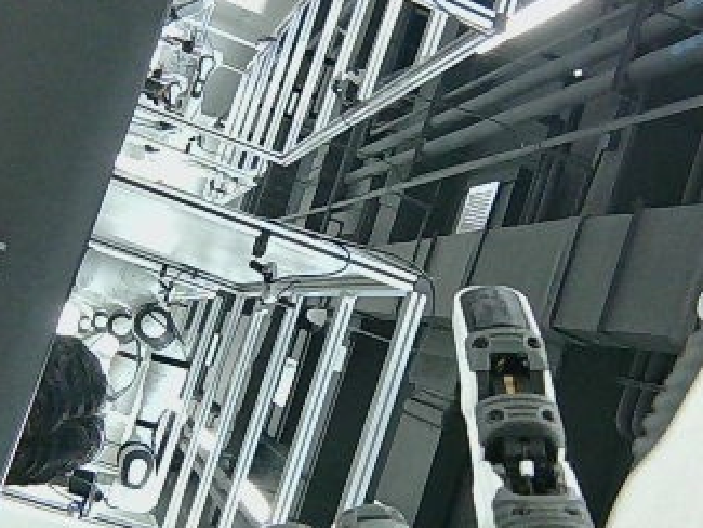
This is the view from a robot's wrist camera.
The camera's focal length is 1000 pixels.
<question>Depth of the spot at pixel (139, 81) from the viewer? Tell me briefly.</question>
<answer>Looks like 58.5 centimeters.</answer>
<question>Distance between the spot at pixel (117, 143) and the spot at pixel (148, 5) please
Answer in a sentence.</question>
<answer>I get 8.3 centimeters.</answer>
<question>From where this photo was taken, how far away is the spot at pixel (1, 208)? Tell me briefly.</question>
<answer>Somewhere near 55.6 centimeters.</answer>
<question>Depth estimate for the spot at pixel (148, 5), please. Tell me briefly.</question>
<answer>Roughly 58.7 centimeters from the viewpoint.</answer>
